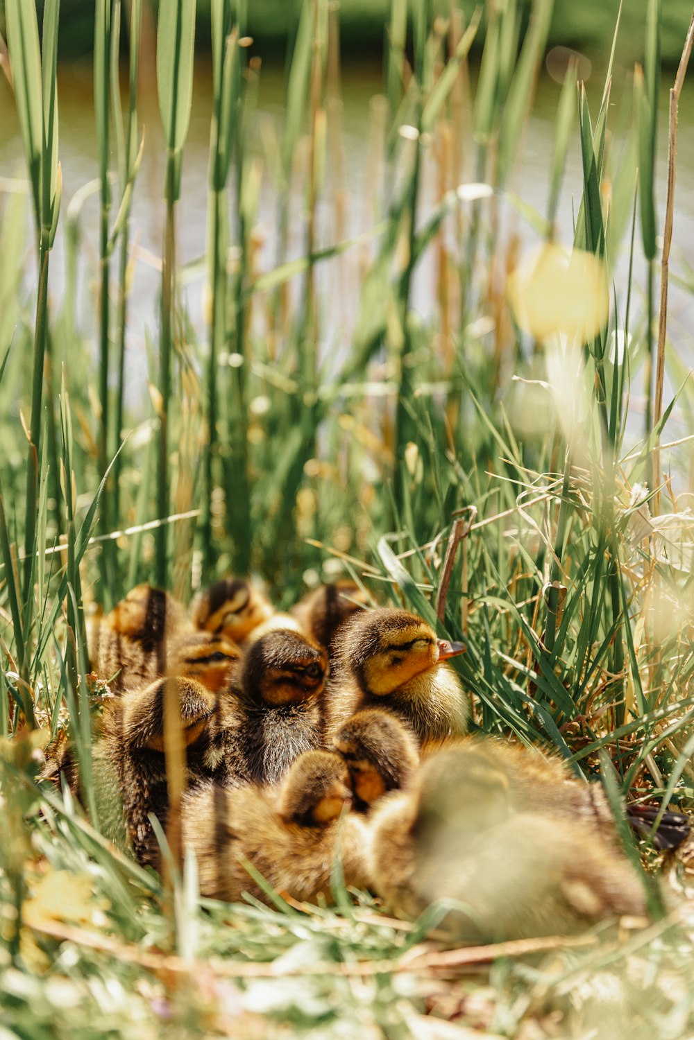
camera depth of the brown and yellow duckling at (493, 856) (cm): 63
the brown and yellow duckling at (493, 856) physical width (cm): 7
